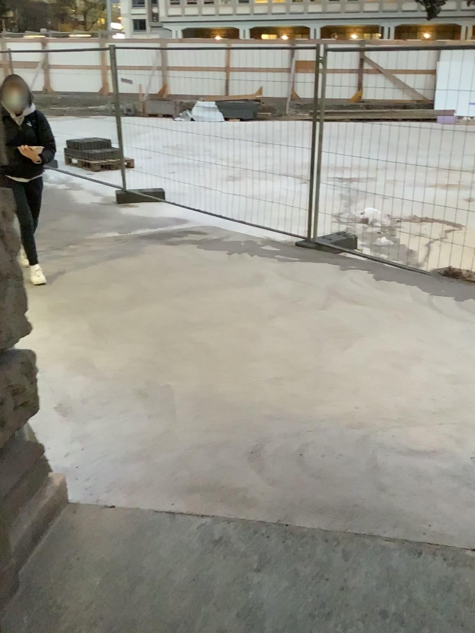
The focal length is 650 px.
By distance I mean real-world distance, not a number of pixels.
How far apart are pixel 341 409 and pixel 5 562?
181 centimetres

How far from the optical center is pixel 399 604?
71.4 inches

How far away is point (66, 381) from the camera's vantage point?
338cm

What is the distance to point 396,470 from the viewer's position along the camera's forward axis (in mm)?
2501

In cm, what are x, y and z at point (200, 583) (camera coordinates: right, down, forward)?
(-11, 78, 190)

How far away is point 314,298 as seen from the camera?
4.73m

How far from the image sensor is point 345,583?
1.90m

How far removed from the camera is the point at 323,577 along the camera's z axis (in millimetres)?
1920

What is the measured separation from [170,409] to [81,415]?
405 millimetres

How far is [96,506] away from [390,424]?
1331 mm

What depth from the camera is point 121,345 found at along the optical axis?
3.92m

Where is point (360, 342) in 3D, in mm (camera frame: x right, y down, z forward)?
(734, 153, 3864)

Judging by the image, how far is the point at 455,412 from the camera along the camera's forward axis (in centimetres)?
297

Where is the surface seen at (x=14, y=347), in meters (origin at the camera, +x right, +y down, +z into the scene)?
(-0.69, 0.10, 2.03)

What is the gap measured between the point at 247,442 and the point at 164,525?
649 mm

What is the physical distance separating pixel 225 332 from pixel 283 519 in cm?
198

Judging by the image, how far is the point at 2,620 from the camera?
1.70m
